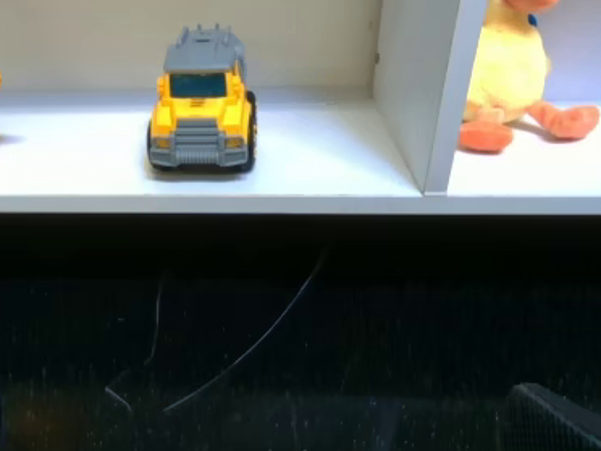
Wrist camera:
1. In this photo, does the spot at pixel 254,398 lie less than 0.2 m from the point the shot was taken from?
No.
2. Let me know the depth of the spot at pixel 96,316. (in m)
0.34
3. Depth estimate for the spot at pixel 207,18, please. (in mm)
421
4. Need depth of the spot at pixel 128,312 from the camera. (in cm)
34
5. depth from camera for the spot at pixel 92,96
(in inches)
17
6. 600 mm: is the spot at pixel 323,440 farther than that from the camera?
No.
